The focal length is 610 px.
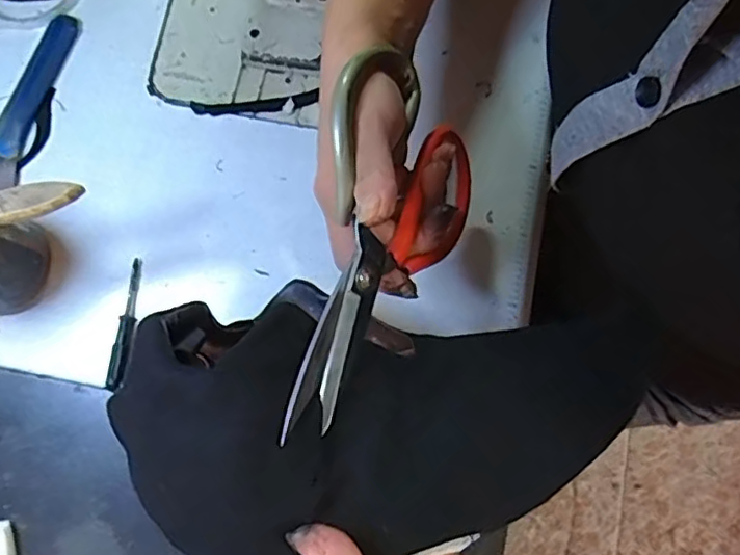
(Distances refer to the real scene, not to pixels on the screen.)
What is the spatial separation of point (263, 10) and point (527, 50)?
0.618 ft

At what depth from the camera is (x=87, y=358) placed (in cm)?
41.1

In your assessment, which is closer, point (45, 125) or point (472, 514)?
point (472, 514)

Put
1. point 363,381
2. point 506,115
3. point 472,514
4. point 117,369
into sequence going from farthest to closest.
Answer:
1. point 506,115
2. point 117,369
3. point 363,381
4. point 472,514

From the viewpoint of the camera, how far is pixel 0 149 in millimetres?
413

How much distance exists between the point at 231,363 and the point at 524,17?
1.096ft

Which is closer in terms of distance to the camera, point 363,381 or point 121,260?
point 363,381

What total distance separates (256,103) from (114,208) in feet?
0.391

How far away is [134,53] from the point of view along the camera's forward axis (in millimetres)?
427

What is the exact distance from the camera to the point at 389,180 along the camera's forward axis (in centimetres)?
27.9

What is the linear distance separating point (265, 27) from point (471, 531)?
0.345 metres

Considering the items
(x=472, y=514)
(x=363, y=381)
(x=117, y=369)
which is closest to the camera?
(x=472, y=514)

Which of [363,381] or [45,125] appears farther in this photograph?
[45,125]

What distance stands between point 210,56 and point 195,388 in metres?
0.264

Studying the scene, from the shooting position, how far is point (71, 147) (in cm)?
41.8

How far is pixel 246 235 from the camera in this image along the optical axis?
41.1 centimetres

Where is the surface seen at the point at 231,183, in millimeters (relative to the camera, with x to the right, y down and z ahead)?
(-94, -64, 416)

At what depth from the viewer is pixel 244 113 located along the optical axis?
0.424 meters

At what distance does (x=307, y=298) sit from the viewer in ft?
1.154

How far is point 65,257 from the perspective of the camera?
0.403 meters

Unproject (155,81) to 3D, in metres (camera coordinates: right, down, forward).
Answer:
(-0.149, -0.136, 0.423)

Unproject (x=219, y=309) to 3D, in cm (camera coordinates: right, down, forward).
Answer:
(-9.9, 2.1, 40.3)

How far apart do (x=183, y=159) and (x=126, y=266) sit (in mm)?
82
